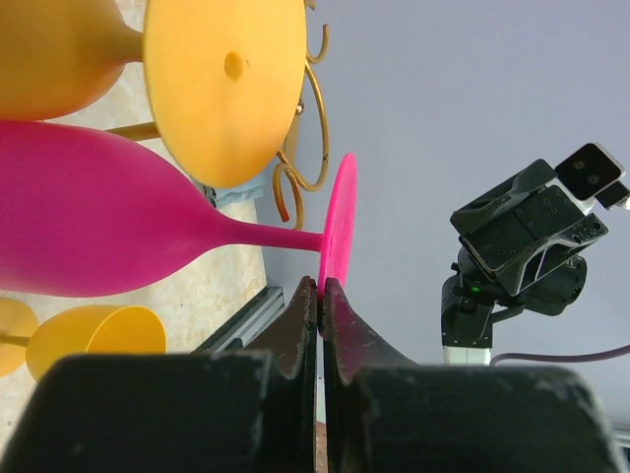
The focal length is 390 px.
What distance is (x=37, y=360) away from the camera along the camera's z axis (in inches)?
11.60

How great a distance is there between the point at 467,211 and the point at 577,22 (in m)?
0.52

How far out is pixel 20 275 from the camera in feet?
0.42

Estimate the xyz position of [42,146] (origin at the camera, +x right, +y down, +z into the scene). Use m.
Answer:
(-0.094, -0.031, 0.129)

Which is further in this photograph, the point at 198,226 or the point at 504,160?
the point at 504,160

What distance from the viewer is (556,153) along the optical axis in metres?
0.67

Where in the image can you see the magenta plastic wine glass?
(98, 217)

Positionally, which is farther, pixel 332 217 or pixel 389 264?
pixel 389 264

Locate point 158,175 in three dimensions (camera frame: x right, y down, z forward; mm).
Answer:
(-61, -23, 146)

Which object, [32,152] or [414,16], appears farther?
[414,16]

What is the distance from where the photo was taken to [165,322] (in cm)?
57.4

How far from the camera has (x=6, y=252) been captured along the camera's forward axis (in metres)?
0.12

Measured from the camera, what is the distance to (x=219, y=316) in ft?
2.32

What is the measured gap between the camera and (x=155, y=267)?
5.64 inches

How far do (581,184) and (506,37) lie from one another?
422 millimetres

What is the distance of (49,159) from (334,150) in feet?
2.27

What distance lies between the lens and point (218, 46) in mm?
116

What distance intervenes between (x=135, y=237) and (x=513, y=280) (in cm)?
28.4
